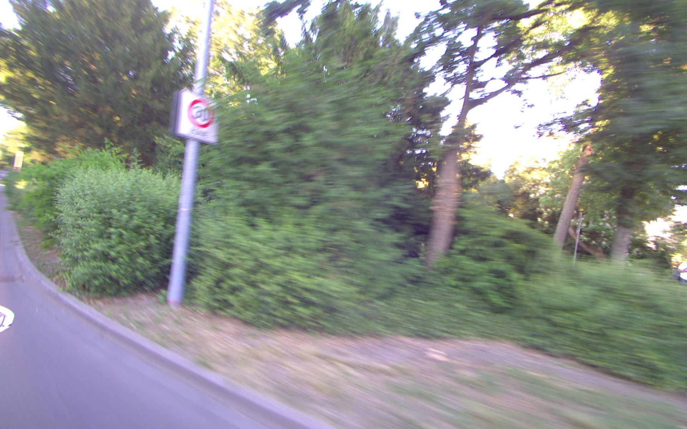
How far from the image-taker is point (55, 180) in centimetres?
841

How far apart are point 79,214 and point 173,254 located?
1472mm

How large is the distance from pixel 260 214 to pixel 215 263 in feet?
2.95

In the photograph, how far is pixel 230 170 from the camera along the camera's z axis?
517 centimetres

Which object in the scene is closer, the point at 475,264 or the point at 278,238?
the point at 278,238

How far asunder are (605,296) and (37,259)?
32.1ft

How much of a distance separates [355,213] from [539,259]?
351cm

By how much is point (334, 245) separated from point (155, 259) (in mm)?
2741

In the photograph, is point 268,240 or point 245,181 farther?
point 245,181

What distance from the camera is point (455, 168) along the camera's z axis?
640 centimetres

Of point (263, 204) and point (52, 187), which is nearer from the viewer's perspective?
point (263, 204)

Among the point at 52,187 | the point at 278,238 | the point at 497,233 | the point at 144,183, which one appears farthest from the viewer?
the point at 52,187

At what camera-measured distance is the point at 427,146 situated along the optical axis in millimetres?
6441

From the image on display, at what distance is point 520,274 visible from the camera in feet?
21.0

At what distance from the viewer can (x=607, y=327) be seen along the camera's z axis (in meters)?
4.30

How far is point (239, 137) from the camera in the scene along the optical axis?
16.1ft

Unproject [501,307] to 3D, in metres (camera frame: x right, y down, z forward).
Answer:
(2.62, 1.35, 5.91)

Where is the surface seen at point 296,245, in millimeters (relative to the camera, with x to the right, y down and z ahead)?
(-625, 265, 4511)

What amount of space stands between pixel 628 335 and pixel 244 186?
5.02 m

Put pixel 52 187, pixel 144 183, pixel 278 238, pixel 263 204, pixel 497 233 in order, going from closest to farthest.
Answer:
pixel 278 238 → pixel 263 204 → pixel 497 233 → pixel 144 183 → pixel 52 187

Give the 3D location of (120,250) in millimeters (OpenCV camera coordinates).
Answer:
(-3101, 348, 4882)

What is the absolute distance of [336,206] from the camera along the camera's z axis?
477 cm

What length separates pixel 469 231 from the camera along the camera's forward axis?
20.9 feet
